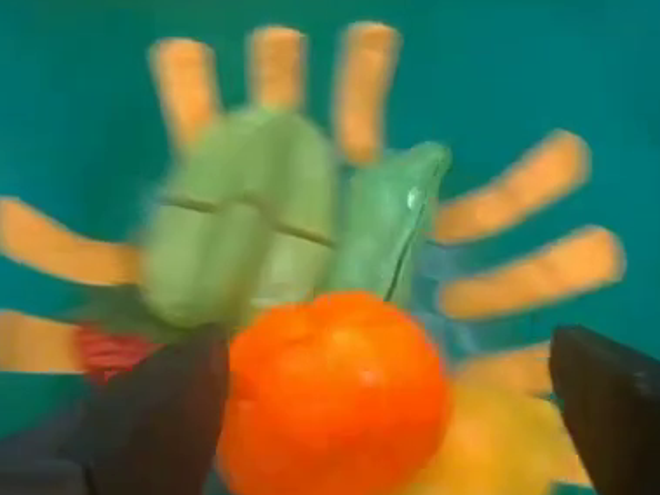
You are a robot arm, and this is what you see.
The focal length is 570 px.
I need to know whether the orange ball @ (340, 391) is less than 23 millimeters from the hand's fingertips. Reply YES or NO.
YES

